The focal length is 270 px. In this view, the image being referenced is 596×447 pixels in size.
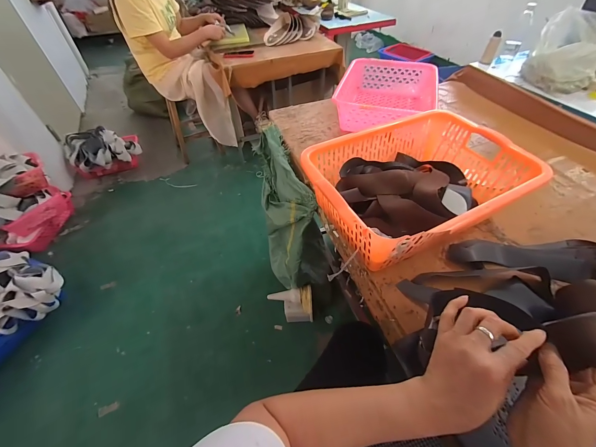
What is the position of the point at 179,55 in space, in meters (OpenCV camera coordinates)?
(-0.642, -0.910, 1.460)

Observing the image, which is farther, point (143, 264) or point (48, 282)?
point (143, 264)

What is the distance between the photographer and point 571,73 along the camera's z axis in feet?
3.047

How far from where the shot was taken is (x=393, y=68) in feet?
3.536

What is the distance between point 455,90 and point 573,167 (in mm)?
572

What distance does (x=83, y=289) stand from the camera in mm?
1259

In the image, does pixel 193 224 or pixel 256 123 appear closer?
pixel 193 224

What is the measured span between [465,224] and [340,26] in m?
1.754

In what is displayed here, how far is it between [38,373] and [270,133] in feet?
4.266

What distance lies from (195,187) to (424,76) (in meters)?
1.467

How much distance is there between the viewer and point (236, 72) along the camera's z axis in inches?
54.77

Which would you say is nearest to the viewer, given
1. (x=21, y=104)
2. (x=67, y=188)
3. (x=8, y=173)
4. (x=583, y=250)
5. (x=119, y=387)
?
(x=583, y=250)

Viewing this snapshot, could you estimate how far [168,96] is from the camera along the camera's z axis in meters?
1.611

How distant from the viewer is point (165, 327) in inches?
47.00

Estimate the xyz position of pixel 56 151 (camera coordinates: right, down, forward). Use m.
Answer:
(-1.637, -0.486, 1.831)

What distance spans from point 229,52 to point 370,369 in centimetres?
167.9

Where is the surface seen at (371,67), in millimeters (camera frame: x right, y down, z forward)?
(298, -633, 1096)

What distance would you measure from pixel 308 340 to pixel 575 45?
1.399 metres

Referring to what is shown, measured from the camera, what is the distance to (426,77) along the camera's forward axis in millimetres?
1049

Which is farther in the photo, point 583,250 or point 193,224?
point 193,224

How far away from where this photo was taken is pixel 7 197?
4.312ft

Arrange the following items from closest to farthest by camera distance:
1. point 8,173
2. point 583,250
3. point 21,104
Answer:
point 583,250 → point 8,173 → point 21,104

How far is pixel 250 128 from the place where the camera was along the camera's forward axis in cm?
222.2
